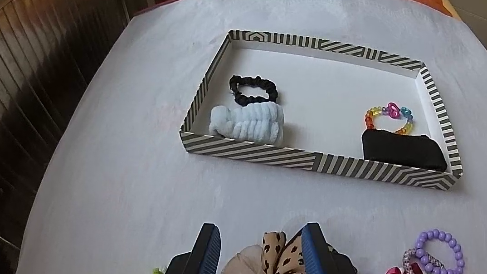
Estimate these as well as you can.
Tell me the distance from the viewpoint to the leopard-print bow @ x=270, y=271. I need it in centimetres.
~22.1 centimetres
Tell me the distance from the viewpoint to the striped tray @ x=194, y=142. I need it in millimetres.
~300 millimetres
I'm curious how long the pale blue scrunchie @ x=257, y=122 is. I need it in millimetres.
~81 millimetres
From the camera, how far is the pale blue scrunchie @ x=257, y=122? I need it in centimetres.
~29.9 centimetres
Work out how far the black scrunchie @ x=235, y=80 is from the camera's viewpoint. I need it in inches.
~14.6 inches
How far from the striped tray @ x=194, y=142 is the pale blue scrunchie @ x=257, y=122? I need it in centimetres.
~7.3 centimetres
